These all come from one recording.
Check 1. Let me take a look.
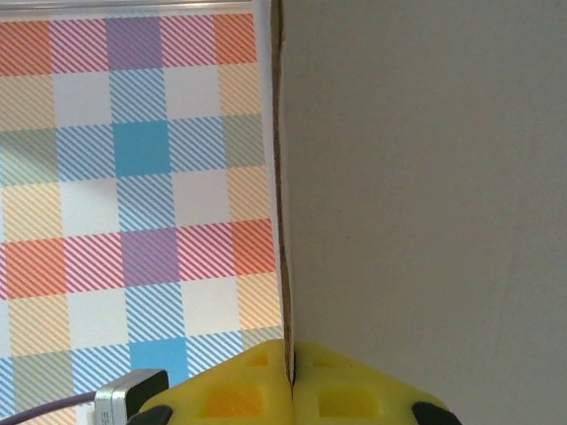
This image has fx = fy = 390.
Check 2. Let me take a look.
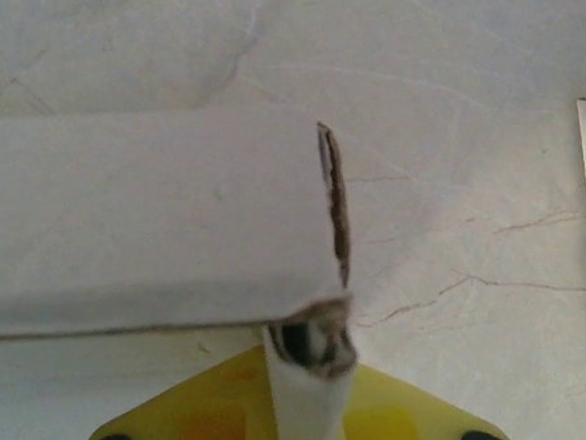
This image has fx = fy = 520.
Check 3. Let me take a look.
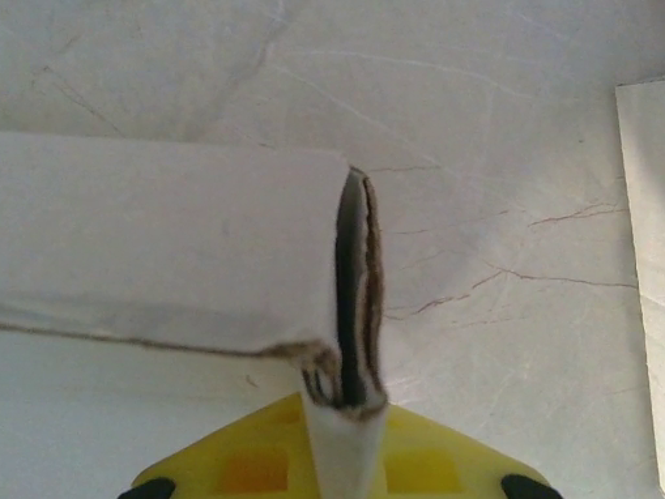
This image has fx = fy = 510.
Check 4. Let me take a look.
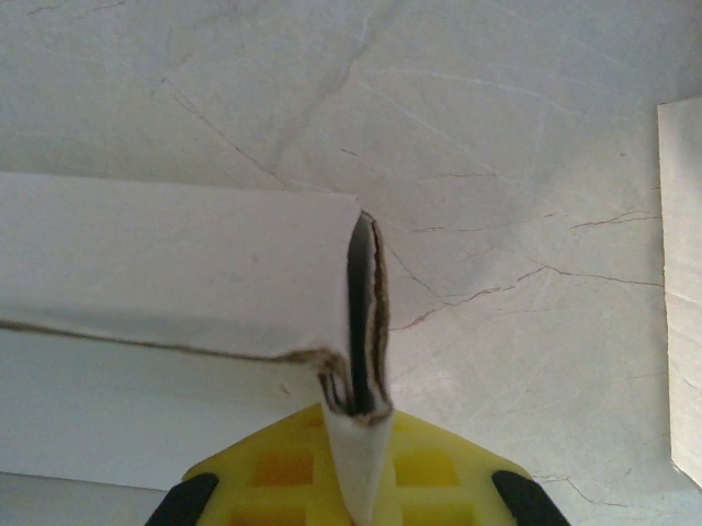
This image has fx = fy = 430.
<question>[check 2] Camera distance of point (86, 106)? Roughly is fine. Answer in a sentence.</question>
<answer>It's about 5 in away.</answer>
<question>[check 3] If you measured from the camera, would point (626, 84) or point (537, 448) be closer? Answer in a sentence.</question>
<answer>Point (626, 84) is in front.</answer>
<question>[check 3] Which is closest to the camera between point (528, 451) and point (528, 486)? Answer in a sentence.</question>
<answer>Point (528, 486) is in front.</answer>
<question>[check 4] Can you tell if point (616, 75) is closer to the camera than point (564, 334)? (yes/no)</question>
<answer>Yes.</answer>
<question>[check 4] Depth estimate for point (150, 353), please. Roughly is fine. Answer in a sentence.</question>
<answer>Point (150, 353) sits about 6 in away.</answer>
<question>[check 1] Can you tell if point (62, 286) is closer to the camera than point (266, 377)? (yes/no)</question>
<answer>No.</answer>
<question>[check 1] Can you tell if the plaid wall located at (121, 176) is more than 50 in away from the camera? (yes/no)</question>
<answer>No.</answer>
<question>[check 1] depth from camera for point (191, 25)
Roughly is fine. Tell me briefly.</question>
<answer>Maybe 25 in.</answer>
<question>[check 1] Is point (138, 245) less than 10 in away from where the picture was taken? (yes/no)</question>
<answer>No.</answer>
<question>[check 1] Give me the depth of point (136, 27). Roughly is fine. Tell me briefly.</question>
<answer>Depth: 25 in.</answer>
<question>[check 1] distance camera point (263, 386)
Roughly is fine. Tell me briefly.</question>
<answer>Maybe 3 in.</answer>
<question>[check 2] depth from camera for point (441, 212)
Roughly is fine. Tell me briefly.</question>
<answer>6 in, roughly.</answer>
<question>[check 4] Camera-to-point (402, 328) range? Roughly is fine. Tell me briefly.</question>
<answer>Estimated at 6 in.</answer>
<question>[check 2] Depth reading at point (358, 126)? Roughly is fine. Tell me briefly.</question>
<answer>Maybe 6 in.</answer>
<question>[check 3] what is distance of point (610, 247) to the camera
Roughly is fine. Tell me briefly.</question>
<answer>Depth: 6 in.</answer>
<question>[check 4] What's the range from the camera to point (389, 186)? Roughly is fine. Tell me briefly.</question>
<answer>5 in or so.</answer>
